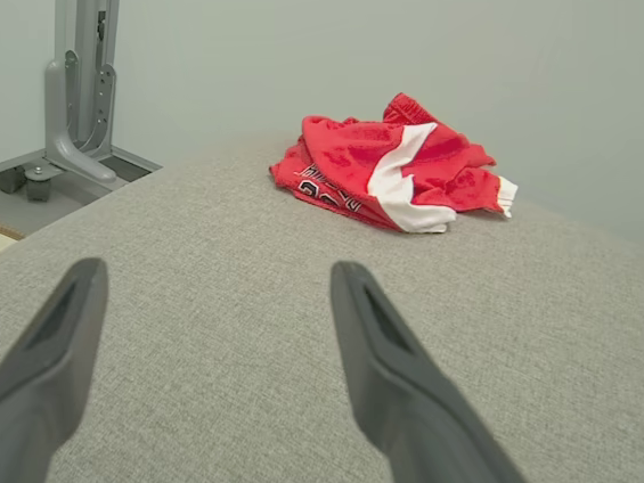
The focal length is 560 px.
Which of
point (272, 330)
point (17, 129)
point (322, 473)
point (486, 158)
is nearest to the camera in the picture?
point (322, 473)

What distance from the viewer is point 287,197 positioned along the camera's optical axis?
1.420 ft

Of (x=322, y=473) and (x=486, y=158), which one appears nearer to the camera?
(x=322, y=473)

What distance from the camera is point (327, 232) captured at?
396 mm

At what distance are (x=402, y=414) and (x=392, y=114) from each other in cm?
52.6

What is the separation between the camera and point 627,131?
0.796 metres

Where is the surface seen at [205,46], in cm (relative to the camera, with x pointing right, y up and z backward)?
(-19.6, 33.5, -93.2)

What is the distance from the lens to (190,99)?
0.979m

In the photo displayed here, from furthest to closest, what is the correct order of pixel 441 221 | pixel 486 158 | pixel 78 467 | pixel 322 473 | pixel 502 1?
pixel 502 1
pixel 486 158
pixel 441 221
pixel 322 473
pixel 78 467

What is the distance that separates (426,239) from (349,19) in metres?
0.537

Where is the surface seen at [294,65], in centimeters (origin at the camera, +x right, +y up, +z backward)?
(-4.5, 28.1, -89.7)

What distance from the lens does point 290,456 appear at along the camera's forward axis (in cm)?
24.1

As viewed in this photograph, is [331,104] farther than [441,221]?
Yes

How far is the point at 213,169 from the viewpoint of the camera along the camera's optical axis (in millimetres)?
467

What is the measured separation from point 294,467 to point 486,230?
278 mm

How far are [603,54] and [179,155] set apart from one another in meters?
0.667

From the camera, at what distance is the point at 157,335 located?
27.5cm

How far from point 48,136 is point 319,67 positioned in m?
0.502

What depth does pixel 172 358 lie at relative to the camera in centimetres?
26.6

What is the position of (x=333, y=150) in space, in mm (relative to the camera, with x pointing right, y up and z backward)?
(7, 70, -443)

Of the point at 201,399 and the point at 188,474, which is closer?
the point at 188,474

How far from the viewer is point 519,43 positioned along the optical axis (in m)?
0.795

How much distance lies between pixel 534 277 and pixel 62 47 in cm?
85.4
